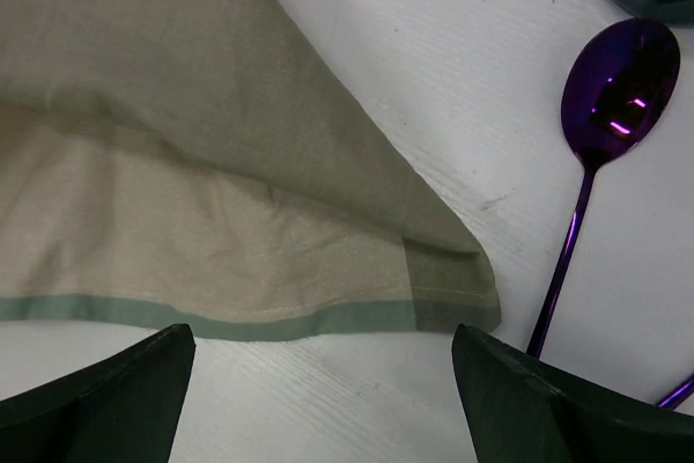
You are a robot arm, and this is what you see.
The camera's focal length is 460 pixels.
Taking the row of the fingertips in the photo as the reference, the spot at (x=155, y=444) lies below it.
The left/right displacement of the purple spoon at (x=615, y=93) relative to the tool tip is 116 mm right.
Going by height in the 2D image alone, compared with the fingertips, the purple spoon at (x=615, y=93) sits higher.
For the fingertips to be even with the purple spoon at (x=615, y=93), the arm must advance 88 mm.
